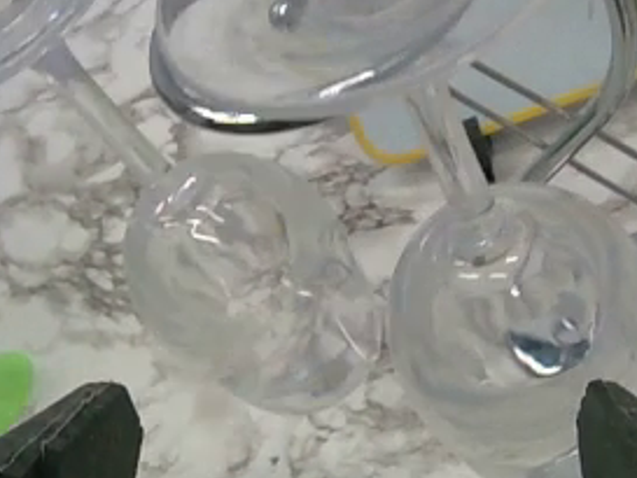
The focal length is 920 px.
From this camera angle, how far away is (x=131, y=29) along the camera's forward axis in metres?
0.885

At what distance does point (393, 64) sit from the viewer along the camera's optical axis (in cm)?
13.3

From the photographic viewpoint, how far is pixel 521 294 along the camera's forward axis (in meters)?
0.207

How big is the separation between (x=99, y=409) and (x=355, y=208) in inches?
18.74

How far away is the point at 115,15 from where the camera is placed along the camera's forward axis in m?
0.919

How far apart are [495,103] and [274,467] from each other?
0.249 m

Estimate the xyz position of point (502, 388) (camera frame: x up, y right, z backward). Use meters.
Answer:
(-0.035, 0.044, -0.212)

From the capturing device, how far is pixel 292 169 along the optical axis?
656 millimetres

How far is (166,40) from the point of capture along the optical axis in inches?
6.18

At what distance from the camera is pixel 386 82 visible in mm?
132

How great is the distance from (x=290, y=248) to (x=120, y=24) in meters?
0.679

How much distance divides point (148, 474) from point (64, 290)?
0.198m

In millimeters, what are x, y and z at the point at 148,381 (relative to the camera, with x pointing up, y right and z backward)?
(-94, -111, -605)

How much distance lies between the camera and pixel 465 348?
0.705ft

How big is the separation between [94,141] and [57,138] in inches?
2.07

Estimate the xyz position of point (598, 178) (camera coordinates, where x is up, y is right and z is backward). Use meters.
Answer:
(0.035, 0.161, -0.516)

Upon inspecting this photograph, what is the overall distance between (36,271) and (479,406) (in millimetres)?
582

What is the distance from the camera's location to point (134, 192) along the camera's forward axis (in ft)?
2.399
